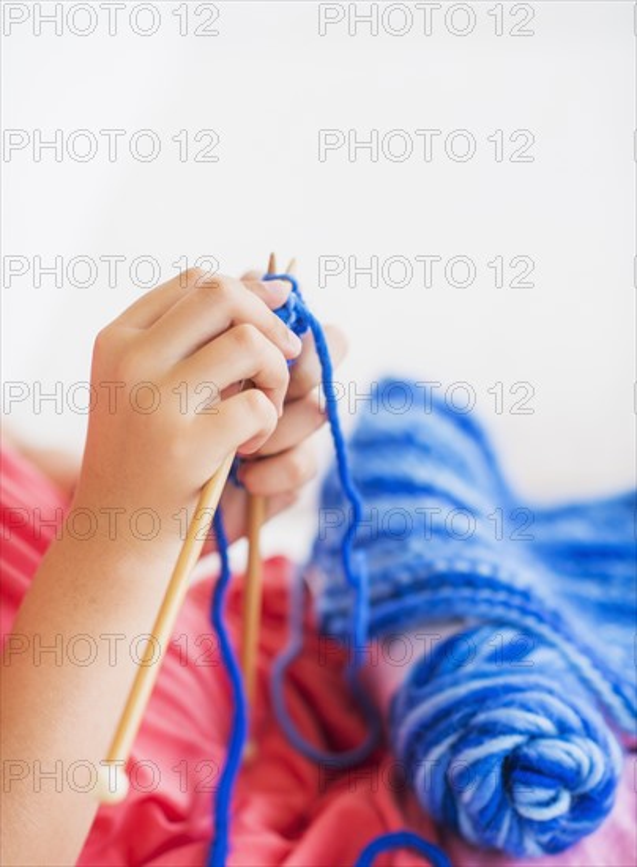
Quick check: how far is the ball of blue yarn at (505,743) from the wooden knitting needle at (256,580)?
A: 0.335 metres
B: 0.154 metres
B
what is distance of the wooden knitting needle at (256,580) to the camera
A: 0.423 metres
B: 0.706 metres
B
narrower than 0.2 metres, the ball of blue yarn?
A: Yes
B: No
A
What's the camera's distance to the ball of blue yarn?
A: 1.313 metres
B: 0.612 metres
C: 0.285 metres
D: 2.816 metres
B
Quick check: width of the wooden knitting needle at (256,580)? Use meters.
0.007 metres
